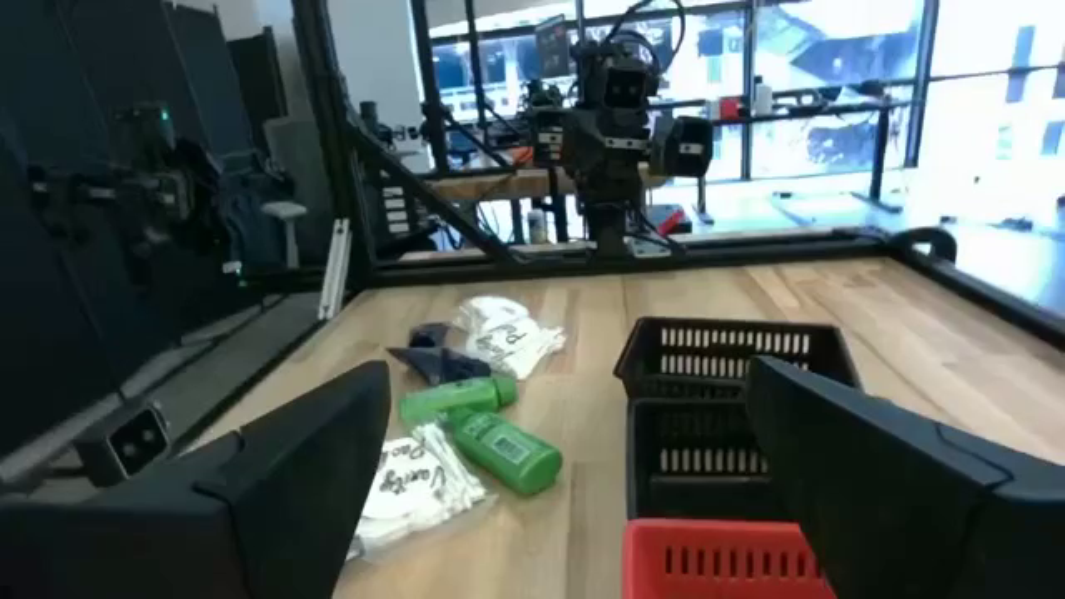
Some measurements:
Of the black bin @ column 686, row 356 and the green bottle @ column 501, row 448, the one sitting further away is the black bin.
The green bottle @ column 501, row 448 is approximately 3.5 cm in width.
